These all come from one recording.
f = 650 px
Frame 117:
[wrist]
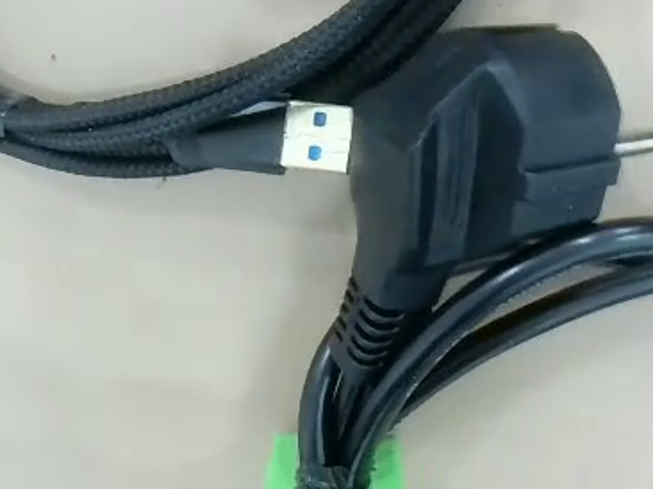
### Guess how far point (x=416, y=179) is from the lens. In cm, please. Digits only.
9.5

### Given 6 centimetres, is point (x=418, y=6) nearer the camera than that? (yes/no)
no

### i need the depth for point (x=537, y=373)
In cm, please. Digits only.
14.1

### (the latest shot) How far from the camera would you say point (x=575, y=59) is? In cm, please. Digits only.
9.4

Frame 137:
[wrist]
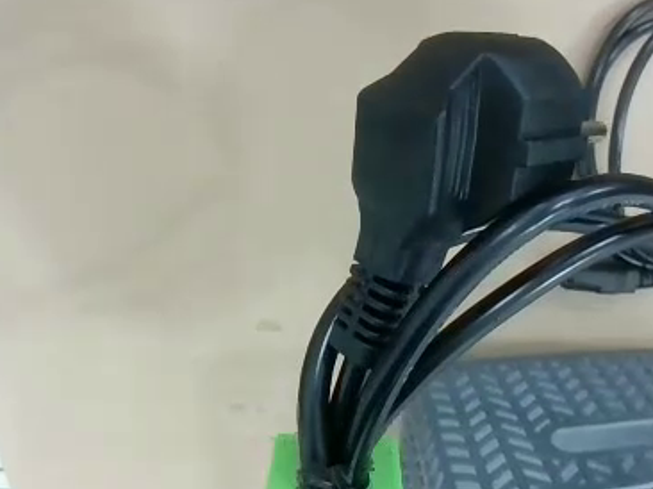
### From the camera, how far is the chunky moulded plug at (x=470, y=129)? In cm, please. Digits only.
11.0

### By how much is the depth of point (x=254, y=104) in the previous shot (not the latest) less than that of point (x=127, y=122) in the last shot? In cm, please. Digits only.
19.0

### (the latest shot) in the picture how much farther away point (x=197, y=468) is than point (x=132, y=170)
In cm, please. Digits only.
8.2

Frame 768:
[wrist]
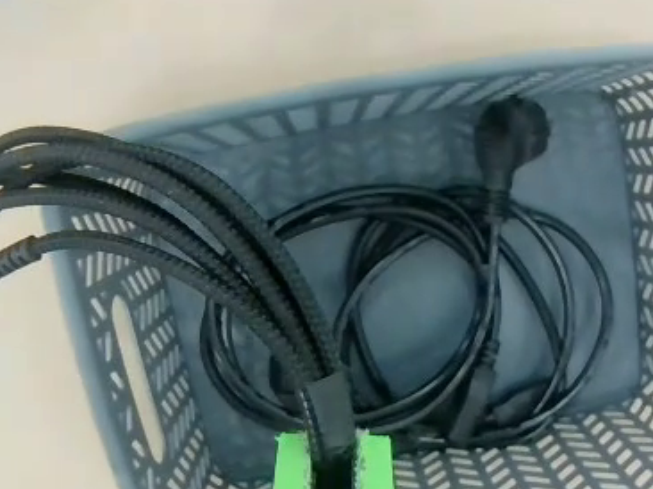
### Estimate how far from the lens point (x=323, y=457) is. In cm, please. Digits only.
13.5

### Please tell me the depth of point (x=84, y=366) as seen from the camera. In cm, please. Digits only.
25.3

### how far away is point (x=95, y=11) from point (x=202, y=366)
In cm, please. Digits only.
22.0

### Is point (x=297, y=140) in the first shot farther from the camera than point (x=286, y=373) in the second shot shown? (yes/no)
no

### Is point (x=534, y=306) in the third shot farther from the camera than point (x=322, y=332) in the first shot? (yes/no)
yes

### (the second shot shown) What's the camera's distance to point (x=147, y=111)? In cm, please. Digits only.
30.6

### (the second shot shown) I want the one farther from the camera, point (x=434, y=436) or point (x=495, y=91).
point (x=434, y=436)

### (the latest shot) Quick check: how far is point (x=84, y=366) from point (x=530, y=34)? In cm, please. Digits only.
30.0

